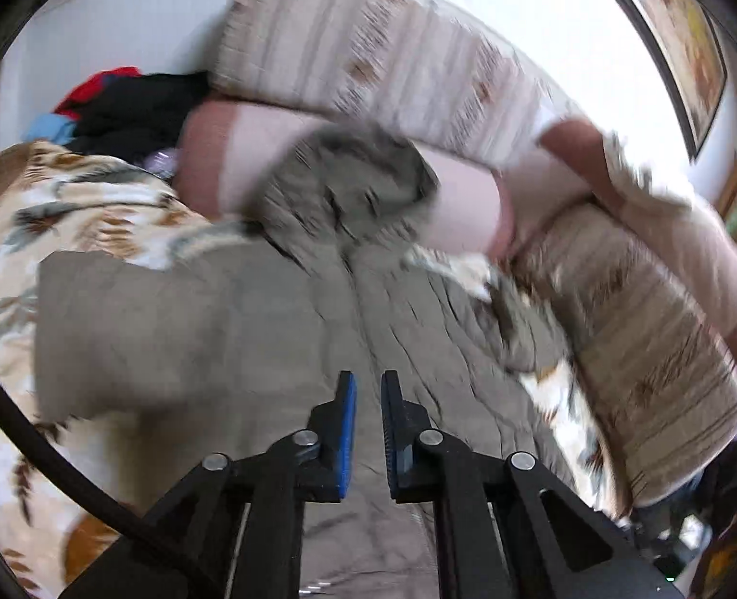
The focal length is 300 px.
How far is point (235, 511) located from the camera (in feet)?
0.188

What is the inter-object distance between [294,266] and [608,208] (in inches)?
31.42

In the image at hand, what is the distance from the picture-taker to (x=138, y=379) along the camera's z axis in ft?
0.640

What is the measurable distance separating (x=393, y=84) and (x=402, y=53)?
7.3 cm

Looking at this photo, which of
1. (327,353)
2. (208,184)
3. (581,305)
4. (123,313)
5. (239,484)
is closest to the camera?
(239,484)

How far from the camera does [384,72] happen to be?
0.440m

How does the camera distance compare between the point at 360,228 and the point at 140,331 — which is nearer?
the point at 140,331

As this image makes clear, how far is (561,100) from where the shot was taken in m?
0.683

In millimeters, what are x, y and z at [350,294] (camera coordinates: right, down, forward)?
(-25, -7, 409)

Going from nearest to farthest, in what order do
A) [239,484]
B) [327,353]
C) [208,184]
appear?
[239,484]
[327,353]
[208,184]

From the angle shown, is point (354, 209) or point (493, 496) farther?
point (354, 209)

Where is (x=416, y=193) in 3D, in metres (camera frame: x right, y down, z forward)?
(0.086, -0.189, 0.500)

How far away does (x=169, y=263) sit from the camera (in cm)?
32.2

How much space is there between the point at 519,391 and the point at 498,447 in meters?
0.115

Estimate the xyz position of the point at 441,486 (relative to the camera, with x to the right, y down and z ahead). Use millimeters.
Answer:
(18, 46, 61)

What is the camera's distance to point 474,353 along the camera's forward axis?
1.418 feet

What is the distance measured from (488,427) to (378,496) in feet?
0.594

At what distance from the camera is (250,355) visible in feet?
0.929

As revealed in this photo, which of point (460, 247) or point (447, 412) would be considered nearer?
point (447, 412)

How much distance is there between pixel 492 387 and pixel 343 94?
1.838 feet

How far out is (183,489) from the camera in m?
0.052

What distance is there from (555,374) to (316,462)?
62.5cm

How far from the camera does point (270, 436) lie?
234 millimetres
